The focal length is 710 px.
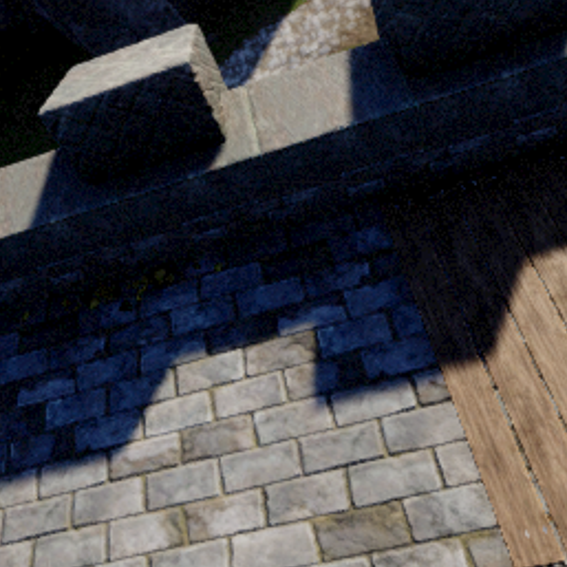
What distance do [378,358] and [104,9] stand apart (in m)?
19.9

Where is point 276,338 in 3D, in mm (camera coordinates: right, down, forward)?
(-90, 416, 6296)

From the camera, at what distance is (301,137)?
19.4ft

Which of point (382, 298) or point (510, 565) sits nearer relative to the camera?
point (510, 565)

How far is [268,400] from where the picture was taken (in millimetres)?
6019

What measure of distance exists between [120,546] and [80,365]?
1.59 metres

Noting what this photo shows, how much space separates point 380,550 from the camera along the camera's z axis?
5.34 metres

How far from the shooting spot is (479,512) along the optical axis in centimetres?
528

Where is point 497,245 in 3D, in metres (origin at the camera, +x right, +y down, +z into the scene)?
(1.71, -0.37, 6.15)

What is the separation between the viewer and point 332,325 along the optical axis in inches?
244

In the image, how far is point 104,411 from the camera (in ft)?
20.8

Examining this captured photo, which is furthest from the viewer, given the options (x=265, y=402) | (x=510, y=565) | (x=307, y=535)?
(x=265, y=402)

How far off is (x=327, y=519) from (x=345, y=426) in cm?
64

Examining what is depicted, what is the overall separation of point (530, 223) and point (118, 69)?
145 inches

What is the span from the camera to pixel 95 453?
20.2 feet

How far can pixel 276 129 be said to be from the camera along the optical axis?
605cm

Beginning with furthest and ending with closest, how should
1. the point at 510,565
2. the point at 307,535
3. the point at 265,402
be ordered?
the point at 265,402, the point at 307,535, the point at 510,565

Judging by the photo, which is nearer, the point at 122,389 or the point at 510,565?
the point at 510,565

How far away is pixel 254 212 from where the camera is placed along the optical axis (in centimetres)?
657

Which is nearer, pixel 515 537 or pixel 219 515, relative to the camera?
pixel 515 537

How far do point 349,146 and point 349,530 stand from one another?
286 centimetres

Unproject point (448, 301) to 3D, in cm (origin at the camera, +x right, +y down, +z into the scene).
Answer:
(127, 8, 602)

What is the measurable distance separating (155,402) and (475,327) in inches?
105
